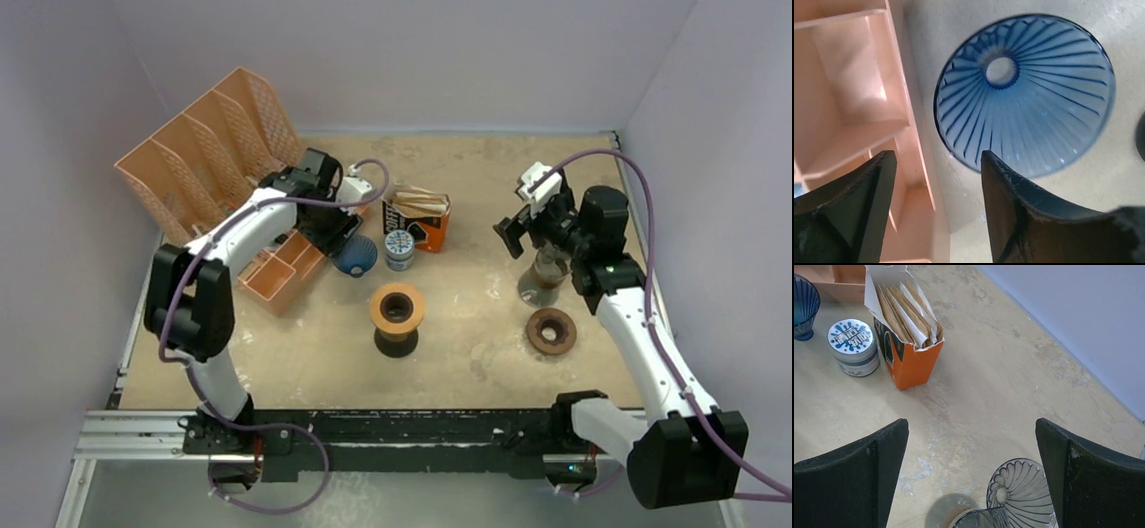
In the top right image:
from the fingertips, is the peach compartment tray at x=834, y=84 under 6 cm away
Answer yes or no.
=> No
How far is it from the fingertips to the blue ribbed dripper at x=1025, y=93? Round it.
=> 9 cm.
